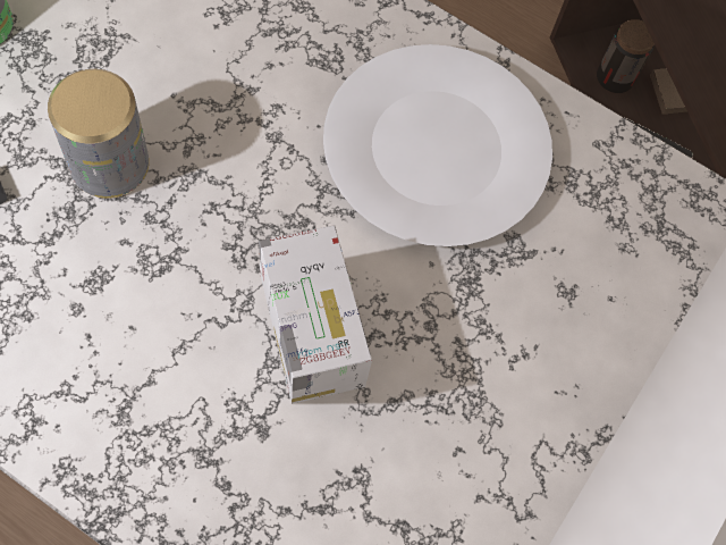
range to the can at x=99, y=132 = 34.6 in
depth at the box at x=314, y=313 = 34.0 in
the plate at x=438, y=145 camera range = 40.1 in
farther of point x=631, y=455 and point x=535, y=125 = Point x=535, y=125
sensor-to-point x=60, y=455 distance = 34.6 in
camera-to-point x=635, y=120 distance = 75.4 in
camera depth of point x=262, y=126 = 40.1 in
